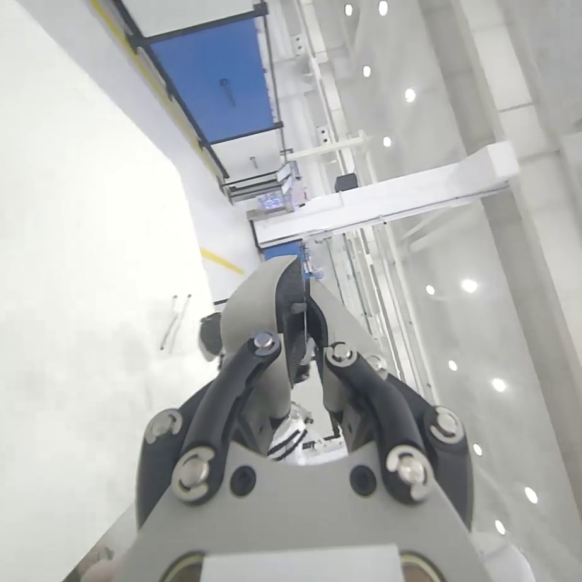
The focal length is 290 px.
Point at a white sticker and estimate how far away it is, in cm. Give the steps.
Pixel: (350, 568)
Edges: (202, 568), (400, 568)
Span in the image = 400 - 202 = 198 px
True span ≈ 3.6 cm
Depth = focal length × true span / span in the image = 290 × 3.6 / 198 = 5.3 cm
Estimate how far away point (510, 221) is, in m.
2.809
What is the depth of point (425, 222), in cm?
386.8
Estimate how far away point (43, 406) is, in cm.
24.1
